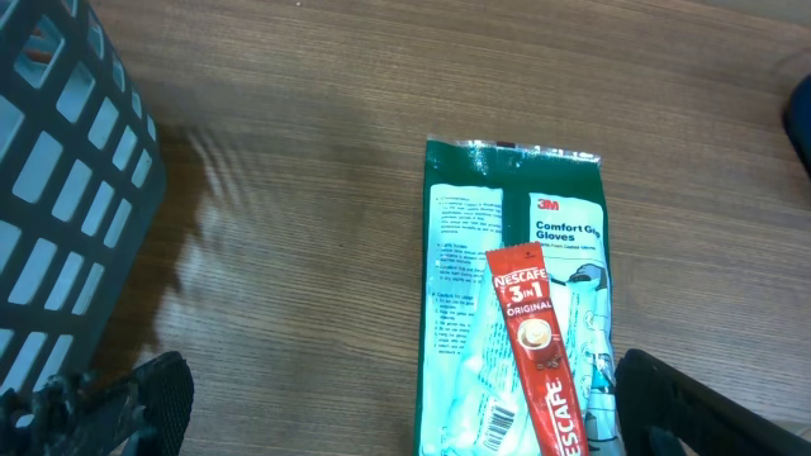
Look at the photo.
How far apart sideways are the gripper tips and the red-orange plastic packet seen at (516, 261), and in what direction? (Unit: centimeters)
6.4 centimetres right
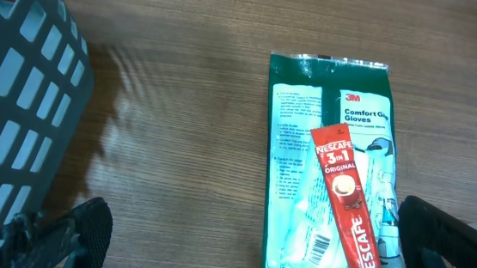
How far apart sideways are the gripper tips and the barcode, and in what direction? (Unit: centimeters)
5.2 centimetres right
